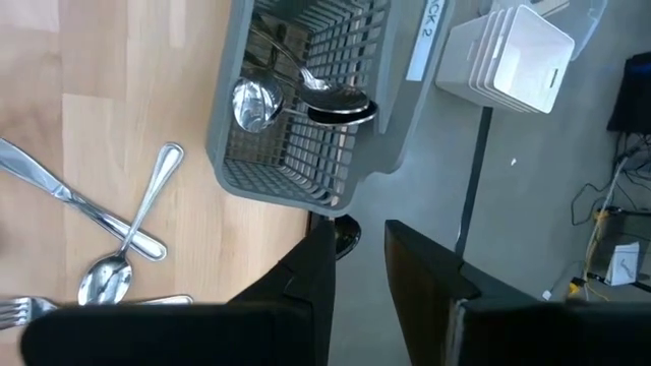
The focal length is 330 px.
### Suppose the gripper grabbed at its current spot and missed the handle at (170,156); from the camera's view, was the miss to the left or right of the handle?
right

### If an object at the centre and the handle were listed from right to left, would the handle be listed after or before the centre object?
after

